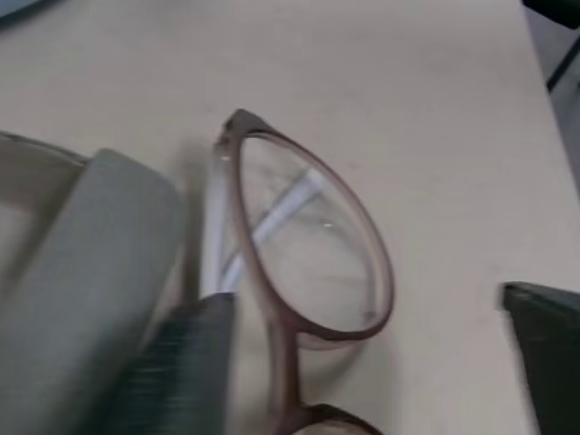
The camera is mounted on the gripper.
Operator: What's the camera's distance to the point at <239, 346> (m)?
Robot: 0.116 m.
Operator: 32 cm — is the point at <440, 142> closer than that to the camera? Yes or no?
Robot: Yes.
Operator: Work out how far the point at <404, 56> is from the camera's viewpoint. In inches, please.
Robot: 7.1 in.
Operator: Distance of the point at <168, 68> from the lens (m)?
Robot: 0.157 m.
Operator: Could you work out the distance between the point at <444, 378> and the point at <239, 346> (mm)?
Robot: 46 mm.
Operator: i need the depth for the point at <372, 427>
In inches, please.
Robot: 4.3 in.
